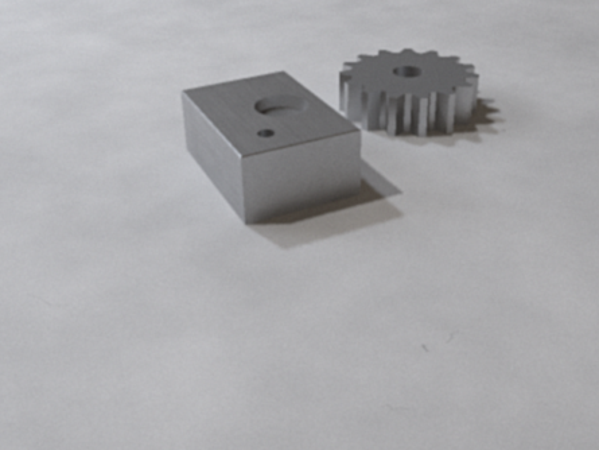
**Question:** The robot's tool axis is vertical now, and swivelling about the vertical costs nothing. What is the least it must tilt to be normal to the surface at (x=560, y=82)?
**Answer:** 0 degrees

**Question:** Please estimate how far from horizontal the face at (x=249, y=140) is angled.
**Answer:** 0 degrees

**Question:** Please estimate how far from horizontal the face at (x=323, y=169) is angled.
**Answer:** 90 degrees

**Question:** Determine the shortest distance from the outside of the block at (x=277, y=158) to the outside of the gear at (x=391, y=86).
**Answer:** 2.6 cm

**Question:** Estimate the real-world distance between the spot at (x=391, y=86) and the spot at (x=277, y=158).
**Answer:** 8.6 cm

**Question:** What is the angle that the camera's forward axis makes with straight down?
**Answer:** 58 degrees

